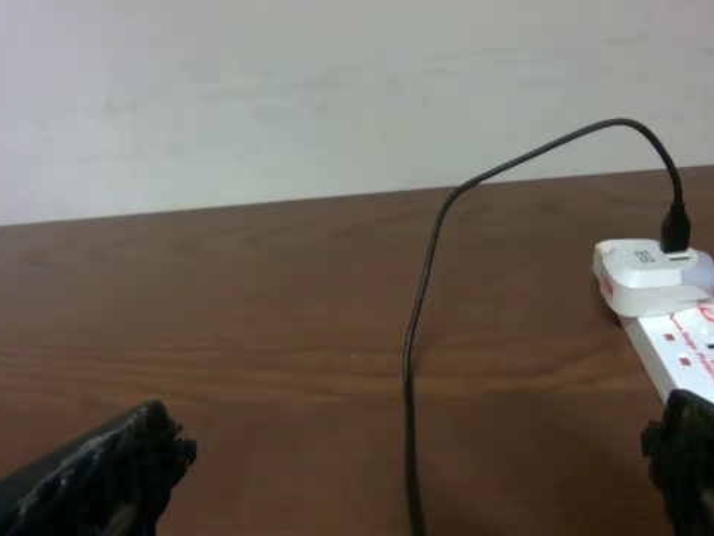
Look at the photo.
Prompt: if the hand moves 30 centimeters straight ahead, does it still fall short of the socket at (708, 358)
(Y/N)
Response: N

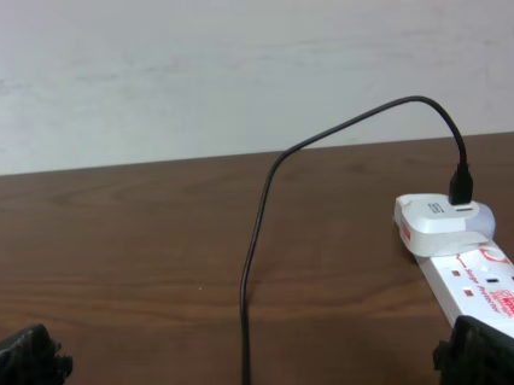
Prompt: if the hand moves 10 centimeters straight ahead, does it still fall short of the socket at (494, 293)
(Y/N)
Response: Y

